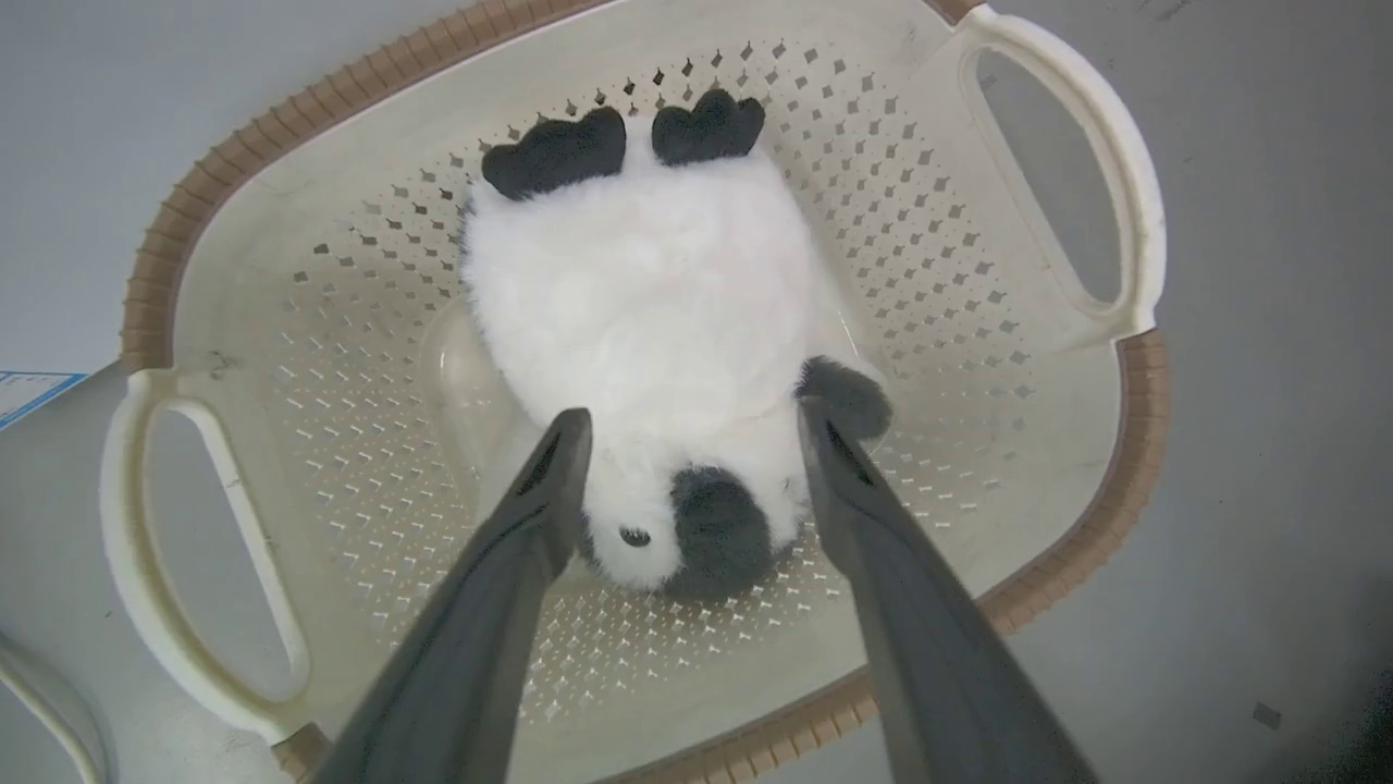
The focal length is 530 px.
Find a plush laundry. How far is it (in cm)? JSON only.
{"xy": [641, 283], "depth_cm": 19.5}
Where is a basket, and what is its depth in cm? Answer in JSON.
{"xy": [1142, 413], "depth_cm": 16.5}
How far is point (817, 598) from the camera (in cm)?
20.1
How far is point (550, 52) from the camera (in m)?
0.185
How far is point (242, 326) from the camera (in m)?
0.176
